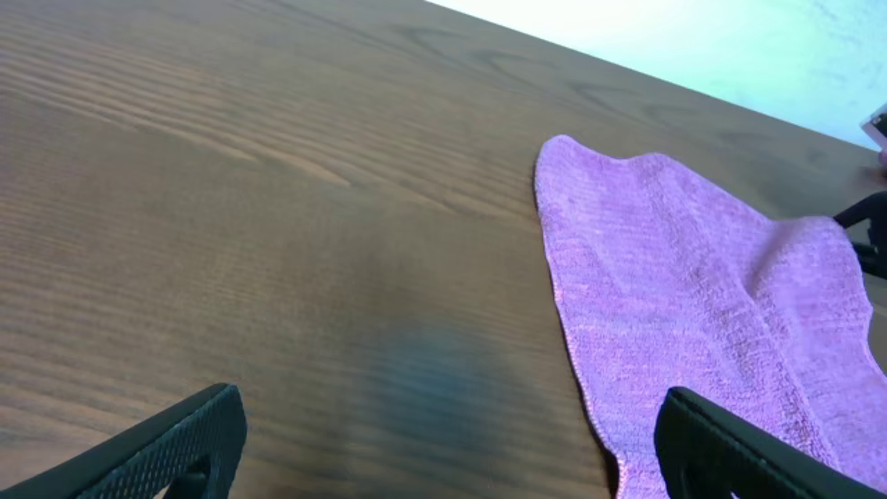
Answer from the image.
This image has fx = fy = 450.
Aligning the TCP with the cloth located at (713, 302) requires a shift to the right.
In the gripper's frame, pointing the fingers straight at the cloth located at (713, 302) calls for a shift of 20 centimetres to the right and 11 centimetres down.
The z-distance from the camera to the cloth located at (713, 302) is 34 centimetres.
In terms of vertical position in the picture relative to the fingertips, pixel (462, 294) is further up.
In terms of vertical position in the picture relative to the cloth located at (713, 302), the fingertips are further down.
